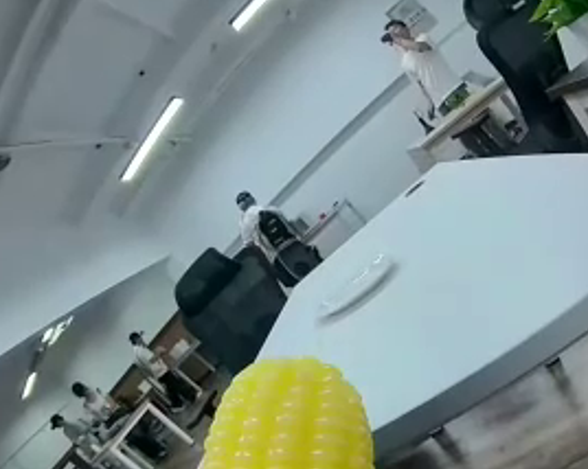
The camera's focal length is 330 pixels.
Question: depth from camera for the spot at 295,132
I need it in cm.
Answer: 471.5cm.

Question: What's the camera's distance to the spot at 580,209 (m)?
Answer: 0.233m.

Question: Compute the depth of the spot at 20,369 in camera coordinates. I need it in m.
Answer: 4.347m.

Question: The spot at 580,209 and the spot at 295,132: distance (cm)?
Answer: 469.2cm.

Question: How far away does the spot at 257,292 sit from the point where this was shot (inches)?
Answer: 54.1in.

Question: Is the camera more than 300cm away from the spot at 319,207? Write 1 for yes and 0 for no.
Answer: 1

